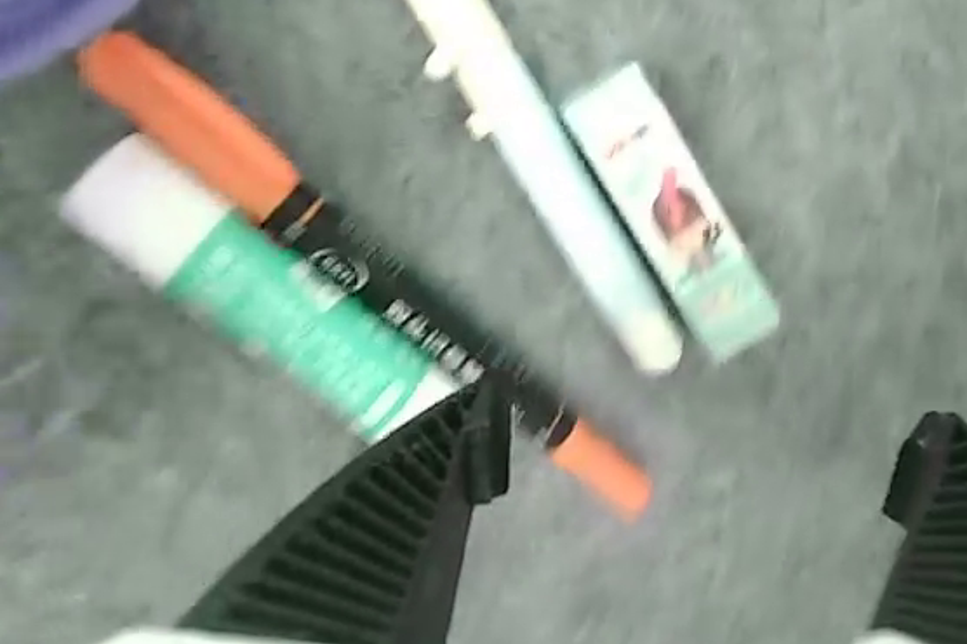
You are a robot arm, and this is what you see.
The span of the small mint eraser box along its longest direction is six centimetres.
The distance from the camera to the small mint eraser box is fifteen centimetres.
